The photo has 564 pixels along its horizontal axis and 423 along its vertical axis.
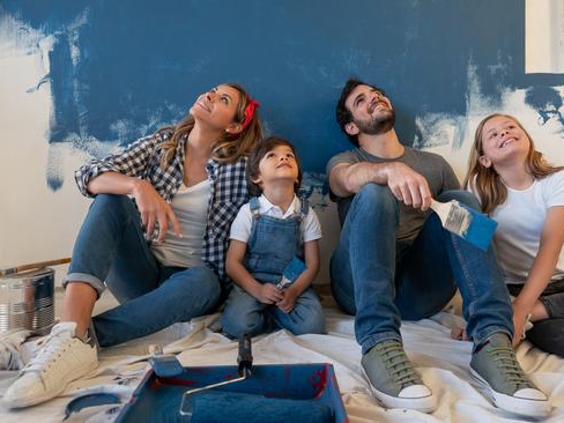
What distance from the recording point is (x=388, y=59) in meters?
1.80

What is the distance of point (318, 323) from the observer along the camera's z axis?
4.51ft

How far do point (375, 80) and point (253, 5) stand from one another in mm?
511

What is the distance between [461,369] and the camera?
111 centimetres

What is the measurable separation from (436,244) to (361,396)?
43 cm

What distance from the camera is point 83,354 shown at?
109 cm

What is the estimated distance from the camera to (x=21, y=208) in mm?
1826

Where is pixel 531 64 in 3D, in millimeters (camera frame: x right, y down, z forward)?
(909, -538, 1805)

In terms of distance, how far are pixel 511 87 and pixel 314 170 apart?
774 mm

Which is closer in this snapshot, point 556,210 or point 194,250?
point 556,210

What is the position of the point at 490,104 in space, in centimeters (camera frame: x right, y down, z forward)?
(76, -39, 180)

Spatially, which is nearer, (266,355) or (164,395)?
(164,395)

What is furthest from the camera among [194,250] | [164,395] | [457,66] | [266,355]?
[457,66]

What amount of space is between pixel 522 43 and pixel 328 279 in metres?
1.10

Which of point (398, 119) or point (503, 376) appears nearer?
point (503, 376)

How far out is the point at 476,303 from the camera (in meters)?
1.05

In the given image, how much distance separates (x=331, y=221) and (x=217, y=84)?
64 cm

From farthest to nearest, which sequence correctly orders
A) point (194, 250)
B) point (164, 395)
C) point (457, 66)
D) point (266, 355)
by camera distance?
point (457, 66) → point (194, 250) → point (266, 355) → point (164, 395)

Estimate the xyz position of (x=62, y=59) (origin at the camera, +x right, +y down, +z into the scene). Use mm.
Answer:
(-771, -536, 1800)

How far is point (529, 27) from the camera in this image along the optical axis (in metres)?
1.81

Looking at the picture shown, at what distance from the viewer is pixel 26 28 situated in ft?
5.90

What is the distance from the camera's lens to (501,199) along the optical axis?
138 centimetres

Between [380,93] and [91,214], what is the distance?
38.3 inches
